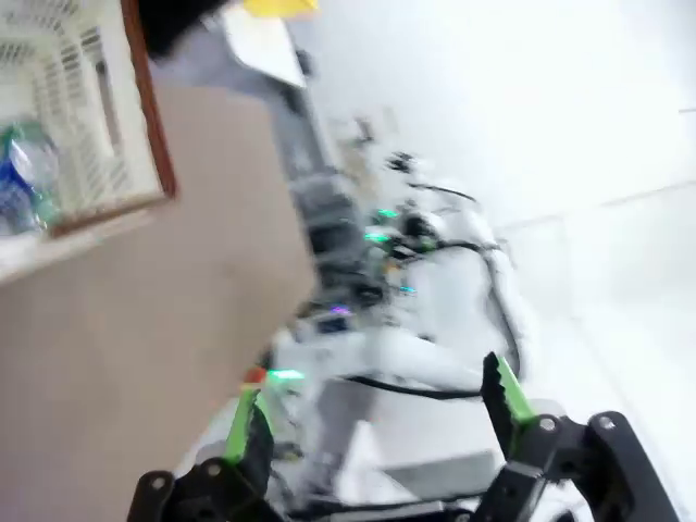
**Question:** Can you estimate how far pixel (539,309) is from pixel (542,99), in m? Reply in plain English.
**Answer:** 2.55 m

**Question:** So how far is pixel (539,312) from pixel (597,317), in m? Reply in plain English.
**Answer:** About 0.78 m, straight-line.

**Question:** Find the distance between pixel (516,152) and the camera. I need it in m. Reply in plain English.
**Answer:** Estimated at 3.95 m.

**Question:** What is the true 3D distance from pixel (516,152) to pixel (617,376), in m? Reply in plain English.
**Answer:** Best guess: 2.59 m.

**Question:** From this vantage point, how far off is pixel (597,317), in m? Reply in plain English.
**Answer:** Approximately 4.04 m.

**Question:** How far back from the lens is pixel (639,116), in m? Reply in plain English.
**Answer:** About 3.38 m from the camera.

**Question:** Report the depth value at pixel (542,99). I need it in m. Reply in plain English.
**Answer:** Its depth is about 3.65 m.

